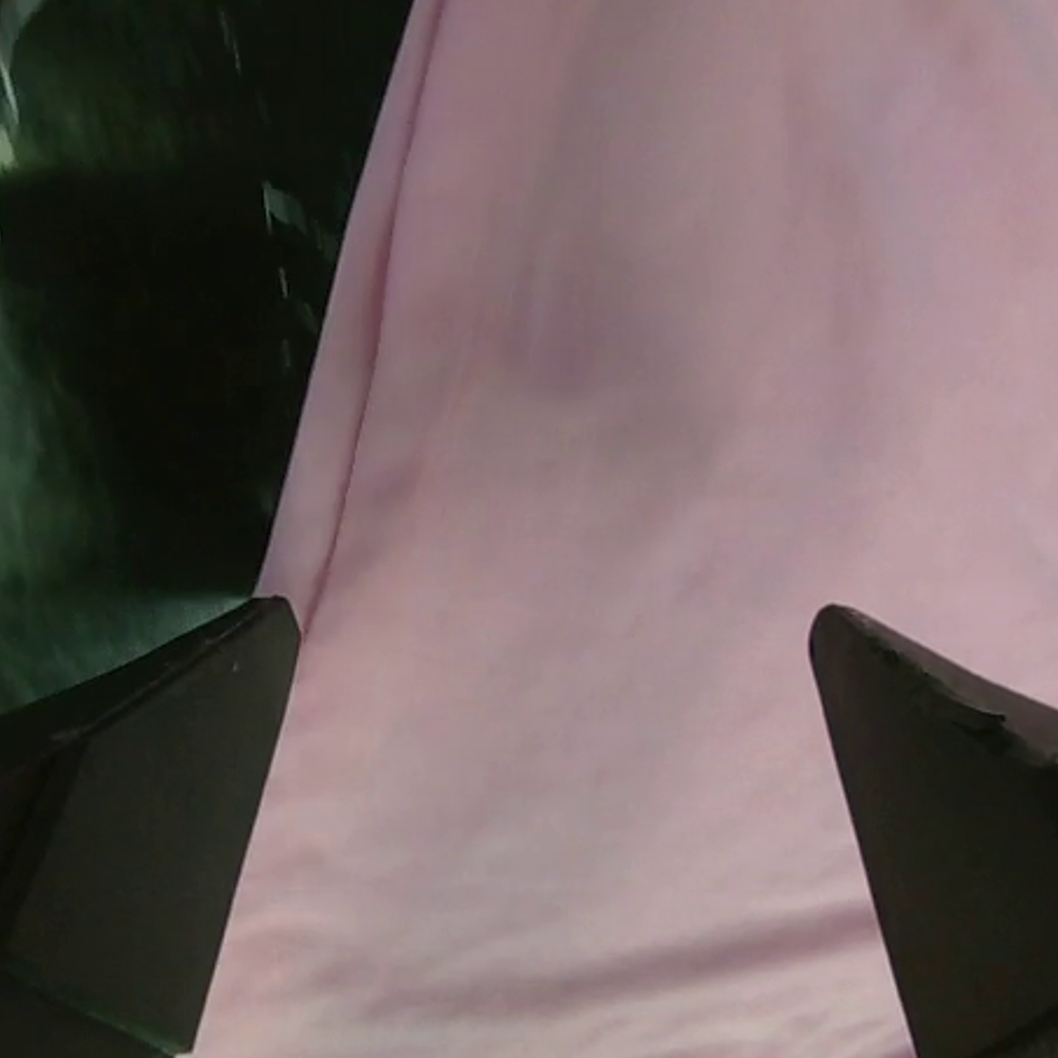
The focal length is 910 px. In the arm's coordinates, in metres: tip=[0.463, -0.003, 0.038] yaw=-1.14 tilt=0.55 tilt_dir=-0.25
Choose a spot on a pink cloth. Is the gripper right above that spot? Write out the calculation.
Pink cloth: pixel (797, 274)
Spot straight below the gripper: (507, 557)
Offset right in the image ≈ 0.054 m
Offset up in the image ≈ 0.049 m
Image right, in the arm's axes = (cos(yaw), sin(yaw)) = (cos(-1.14), sin(-1.14)) = (0.418, -0.909)
Image up, in the arm's axes = (-sin(yaw), cos(yaw)) = (0.909, 0.418)
Move = offset right × image right + offset up × image up = 0.054 × (0.418, -0.909) + 0.049 × (0.909, 0.418) = (0.067, -0.029) m
Goal = tip + move = (0.463, -0.003) + (0.067, -0.029) = (0.530, -0.032) m
Distance to move = √(0.067² + (-0.029)²) = 0.073 m
Lined up (within 0.02 m)? 0.073 ≥ 0.02, so no
